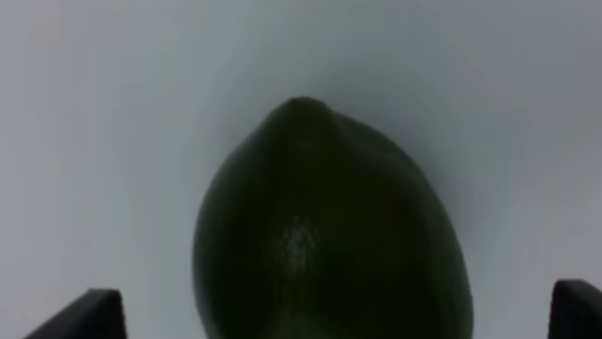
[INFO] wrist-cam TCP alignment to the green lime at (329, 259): Left 1 mm and up 11 mm.
